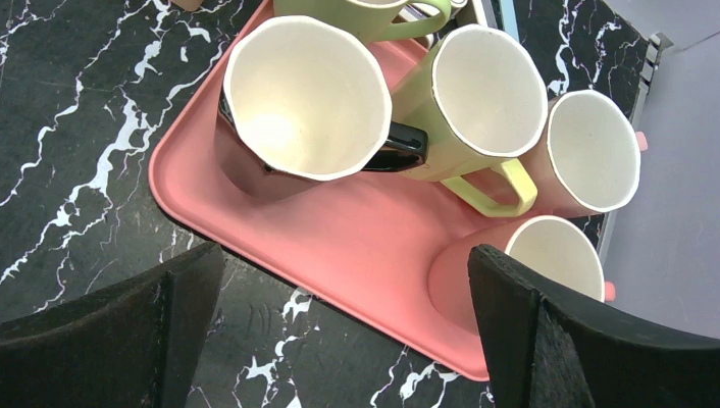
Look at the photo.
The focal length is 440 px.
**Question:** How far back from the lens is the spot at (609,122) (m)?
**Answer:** 0.300

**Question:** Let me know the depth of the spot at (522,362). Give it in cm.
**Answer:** 10.1

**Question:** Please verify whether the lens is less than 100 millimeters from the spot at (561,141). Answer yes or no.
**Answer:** No

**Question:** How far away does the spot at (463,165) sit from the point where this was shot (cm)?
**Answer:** 26.9

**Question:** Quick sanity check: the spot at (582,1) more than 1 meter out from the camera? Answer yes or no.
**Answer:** No

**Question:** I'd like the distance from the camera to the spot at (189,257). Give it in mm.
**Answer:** 126

